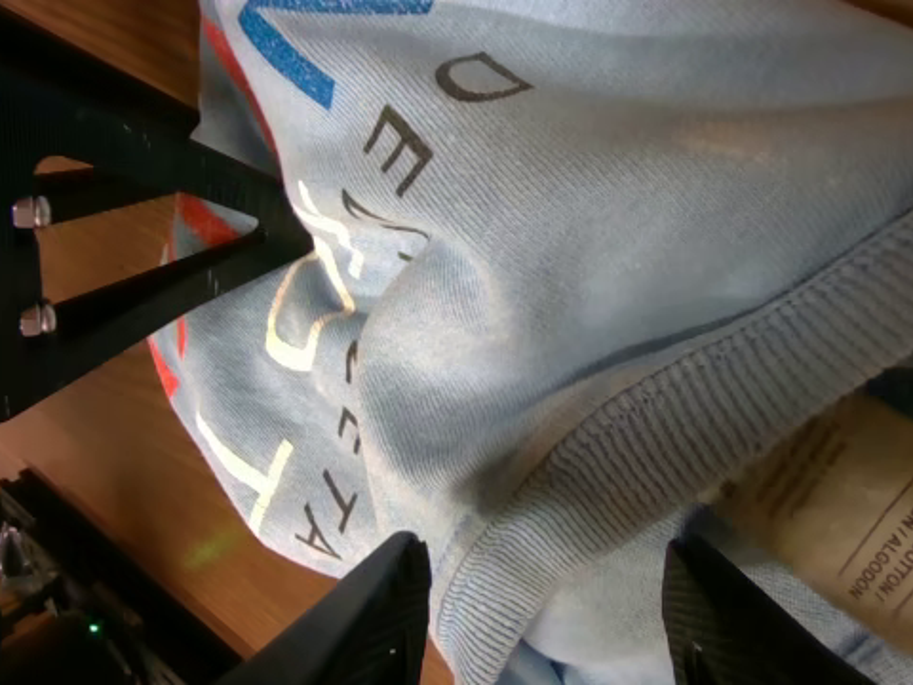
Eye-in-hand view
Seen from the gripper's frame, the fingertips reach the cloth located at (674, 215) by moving 2 centimetres to the right, 5 centimetres up and 1 centimetre forward.
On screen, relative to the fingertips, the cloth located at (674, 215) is higher.
